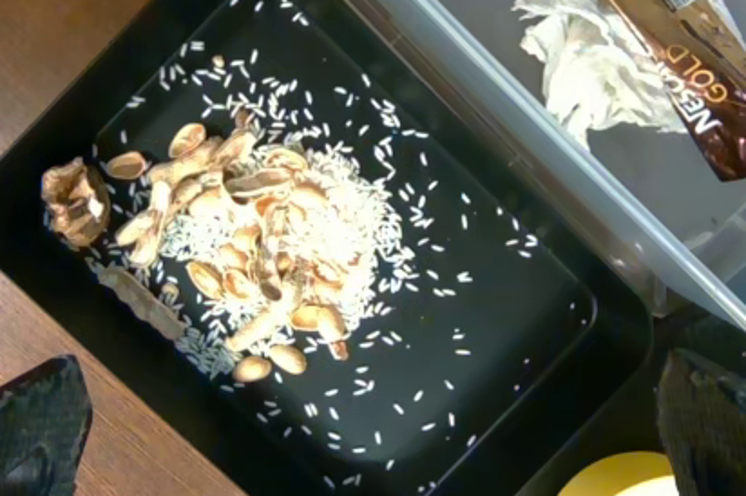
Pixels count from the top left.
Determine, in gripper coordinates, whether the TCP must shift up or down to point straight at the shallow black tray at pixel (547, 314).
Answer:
down
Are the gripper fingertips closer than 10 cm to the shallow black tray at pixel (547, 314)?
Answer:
no
